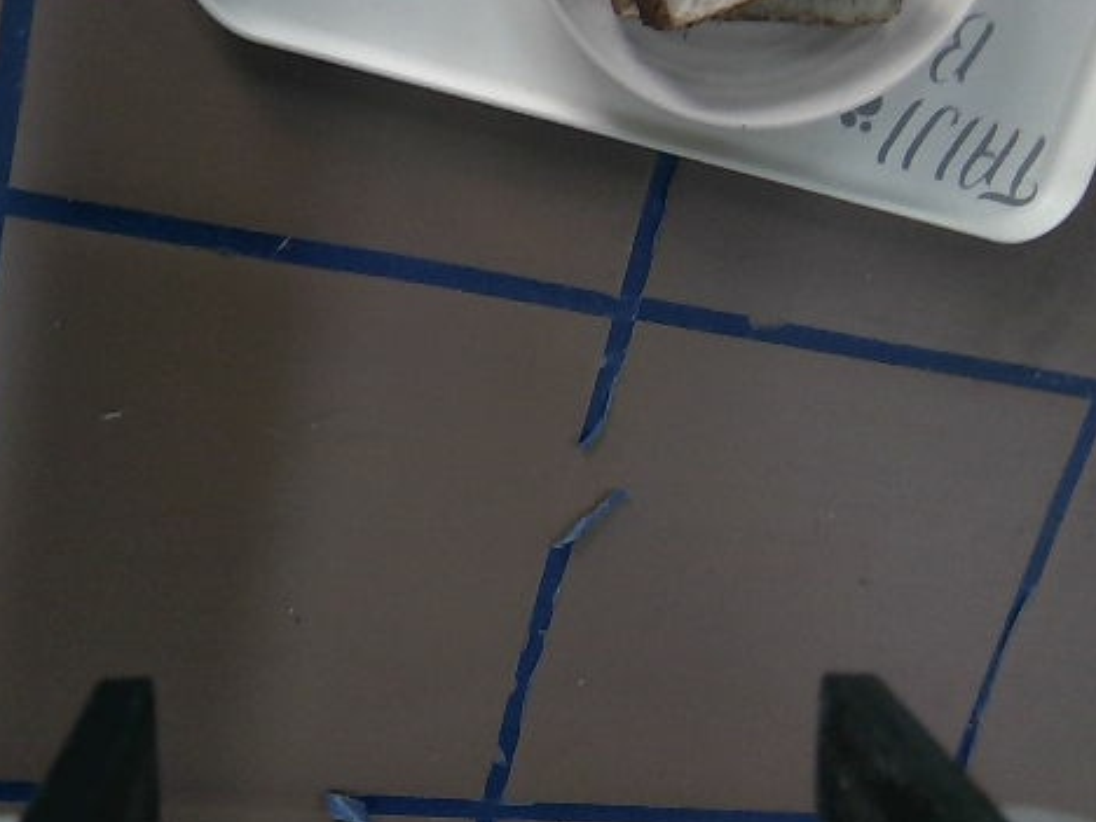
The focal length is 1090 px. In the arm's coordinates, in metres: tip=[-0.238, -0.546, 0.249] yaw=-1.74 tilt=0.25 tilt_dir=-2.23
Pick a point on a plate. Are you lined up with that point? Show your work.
Plate: pixel (727, 76)
Spot straight below the gripper: (276, 320)
Gap right in the picture ≈ 0.172 m
Gap up in the picture ≈ 0.084 m
Picture right, in the arm's axes = (cos(yaw), sin(yaw)) = (cos(-1.74), sin(-1.74)) = (-0.168, -0.986)
Picture up, in the arm's axes = (-sin(yaw), cos(yaw)) = (0.986, -0.168)
Move = gap right × picture right + gap up × picture up = 0.172 × (-0.168, -0.986) + 0.084 × (0.986, -0.168) = (0.054, -0.184) m
Goal = tip + move = (-0.238, -0.546) + (0.054, -0.184) = (-0.184, -0.730) m
Distance to move = √(0.054² + (-0.184)²) = 0.192 m
Lined up (within 0.02 m)? 0.192 ≥ 0.02, so no
